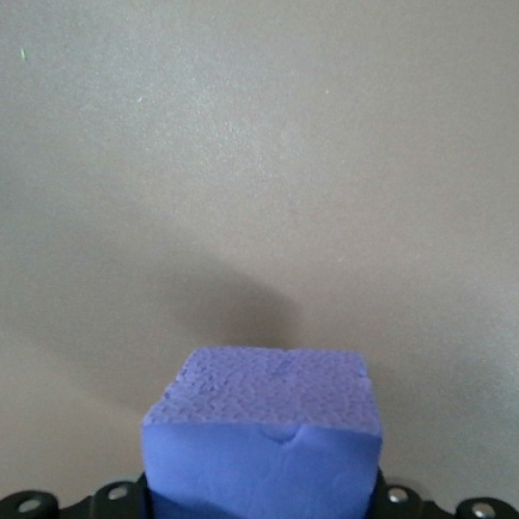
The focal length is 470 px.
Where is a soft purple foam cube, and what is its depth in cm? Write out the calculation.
Position in the image: (262, 437)
Edge pixels: (143, 459), (378, 462)
Span in pixels = √((378 - 143)² + (462 - 459)²) = 235 px
True span ≈ 5.9 cm
Depth = focal length × true span / span in pixels = 470 × 5.9 / 235 = 11.8 cm
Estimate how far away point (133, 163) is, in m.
0.196
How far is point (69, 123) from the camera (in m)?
0.194
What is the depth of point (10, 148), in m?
0.195
